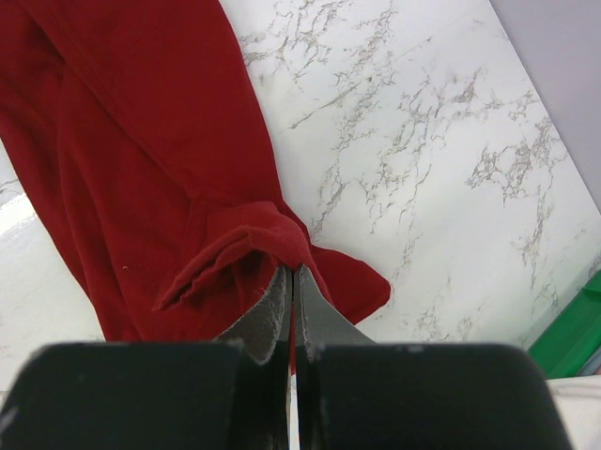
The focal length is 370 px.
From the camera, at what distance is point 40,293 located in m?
0.294

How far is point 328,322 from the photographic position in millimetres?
89

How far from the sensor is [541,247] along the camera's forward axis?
41.5cm

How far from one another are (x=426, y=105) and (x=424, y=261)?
0.161 meters

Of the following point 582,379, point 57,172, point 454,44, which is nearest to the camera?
point 57,172

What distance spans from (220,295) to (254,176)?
10.6 cm

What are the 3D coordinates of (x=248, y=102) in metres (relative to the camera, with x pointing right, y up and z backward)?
(-0.044, 0.107, -0.317)

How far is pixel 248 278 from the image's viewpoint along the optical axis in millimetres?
310

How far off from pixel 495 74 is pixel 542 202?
6.07 inches

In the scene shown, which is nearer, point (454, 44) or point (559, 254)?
point (454, 44)

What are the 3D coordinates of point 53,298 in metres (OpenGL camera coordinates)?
(-0.200, -0.059, -0.297)

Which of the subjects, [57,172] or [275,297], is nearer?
[275,297]

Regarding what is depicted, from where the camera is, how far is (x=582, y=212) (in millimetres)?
429

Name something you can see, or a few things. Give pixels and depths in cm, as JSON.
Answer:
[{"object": "cloth", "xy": [141, 141], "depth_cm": 29.4}]

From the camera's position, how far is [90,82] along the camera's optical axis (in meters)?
0.278

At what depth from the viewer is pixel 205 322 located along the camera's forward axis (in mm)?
309

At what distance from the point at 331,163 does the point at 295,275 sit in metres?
0.234

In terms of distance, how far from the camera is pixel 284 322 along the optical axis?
9.1 cm
